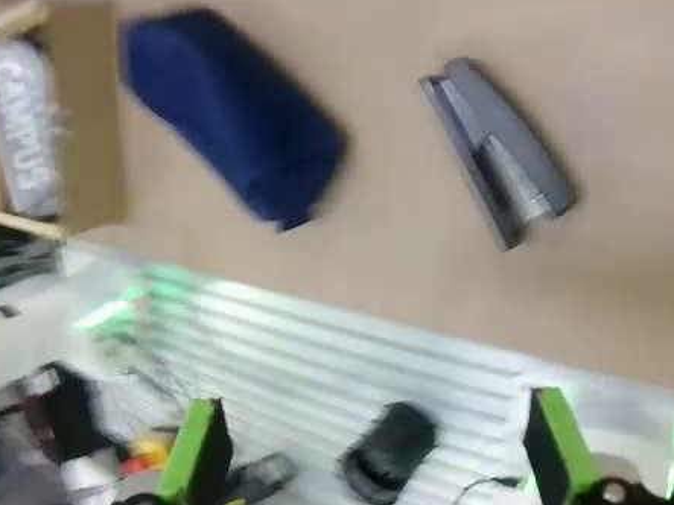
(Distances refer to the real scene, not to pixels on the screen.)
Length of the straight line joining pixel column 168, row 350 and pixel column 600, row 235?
27.3 in
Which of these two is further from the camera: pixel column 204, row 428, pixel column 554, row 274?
pixel column 554, row 274
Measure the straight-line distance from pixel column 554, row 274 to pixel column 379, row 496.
13.5 in
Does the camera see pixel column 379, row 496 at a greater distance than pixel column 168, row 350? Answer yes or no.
no
